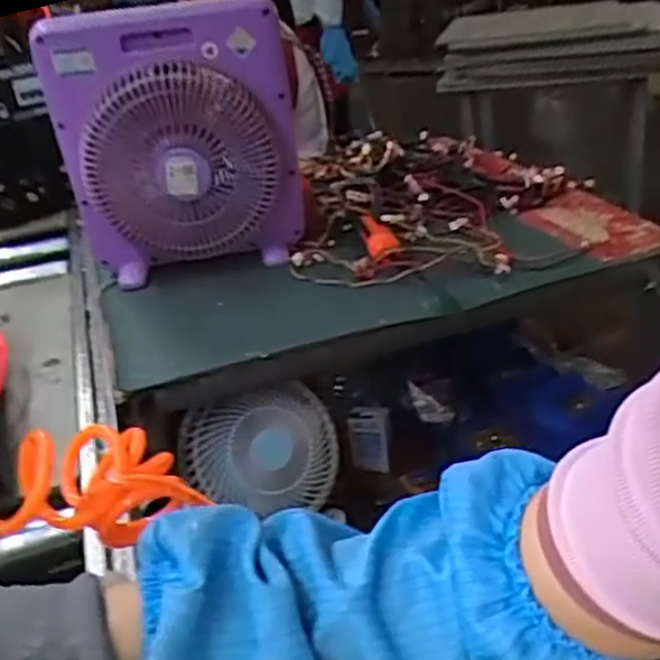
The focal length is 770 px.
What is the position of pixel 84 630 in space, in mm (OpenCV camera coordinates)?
(-99, 121, 309)

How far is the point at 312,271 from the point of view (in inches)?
40.67

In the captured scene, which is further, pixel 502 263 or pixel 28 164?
pixel 28 164

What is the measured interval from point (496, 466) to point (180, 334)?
630 mm

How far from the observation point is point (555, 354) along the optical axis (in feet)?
5.95

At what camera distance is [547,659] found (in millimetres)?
314

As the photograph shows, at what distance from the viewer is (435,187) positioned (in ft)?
3.88

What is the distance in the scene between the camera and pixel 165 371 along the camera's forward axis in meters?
0.85

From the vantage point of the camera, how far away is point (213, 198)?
1.02m

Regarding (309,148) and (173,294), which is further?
(309,148)

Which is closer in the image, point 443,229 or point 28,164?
point 443,229

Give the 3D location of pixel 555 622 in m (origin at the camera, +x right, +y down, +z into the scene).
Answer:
(0.093, 0.121, 0.308)

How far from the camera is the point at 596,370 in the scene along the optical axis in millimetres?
1579

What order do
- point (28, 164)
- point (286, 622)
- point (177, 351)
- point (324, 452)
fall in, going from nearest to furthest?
point (286, 622) → point (177, 351) → point (324, 452) → point (28, 164)

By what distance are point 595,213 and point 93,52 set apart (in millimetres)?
735

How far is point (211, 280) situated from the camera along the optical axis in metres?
1.04

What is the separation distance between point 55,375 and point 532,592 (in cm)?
75.9

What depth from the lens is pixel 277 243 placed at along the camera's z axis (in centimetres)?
110.2

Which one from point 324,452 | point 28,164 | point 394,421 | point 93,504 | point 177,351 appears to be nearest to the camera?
point 93,504

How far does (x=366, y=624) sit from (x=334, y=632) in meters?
0.01

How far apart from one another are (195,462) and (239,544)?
62.6cm

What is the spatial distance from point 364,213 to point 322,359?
27.4 centimetres

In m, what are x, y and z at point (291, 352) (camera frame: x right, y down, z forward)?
(-0.043, 0.026, 0.879)
